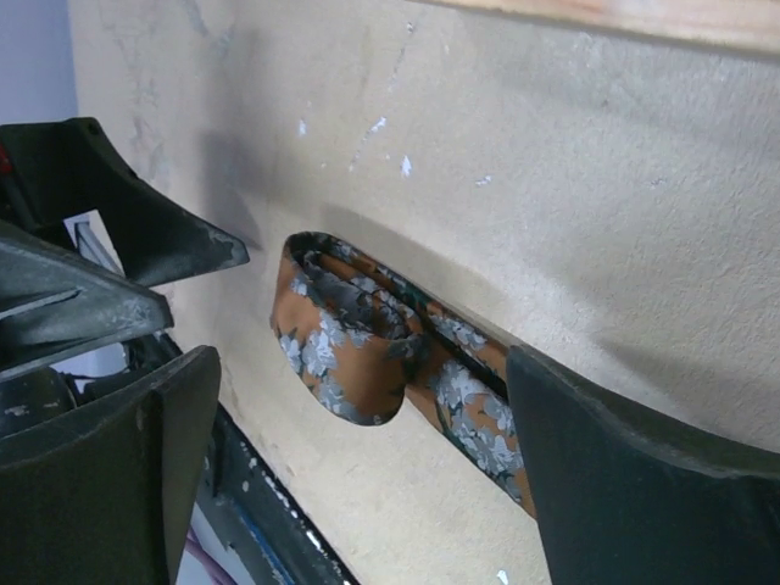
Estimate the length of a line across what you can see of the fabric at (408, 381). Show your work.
Physical size: about 4.6 cm
Endpoints: (383, 423), (450, 312)
Size in pixels = sqrt((450 - 383)^2 + (423 - 312)^2) = 130 px
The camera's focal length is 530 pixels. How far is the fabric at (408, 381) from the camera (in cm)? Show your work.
Depth = focal length * physical size / size in pixels = 530 * 4.6 / 130 = 18.8 cm
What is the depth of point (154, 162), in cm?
40.6
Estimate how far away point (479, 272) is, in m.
0.184
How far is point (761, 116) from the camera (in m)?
0.115
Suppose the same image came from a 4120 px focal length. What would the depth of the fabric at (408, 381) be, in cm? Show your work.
Depth = focal length * physical size / size in pixels = 4120 * 4.6 / 130 = 145.8 cm
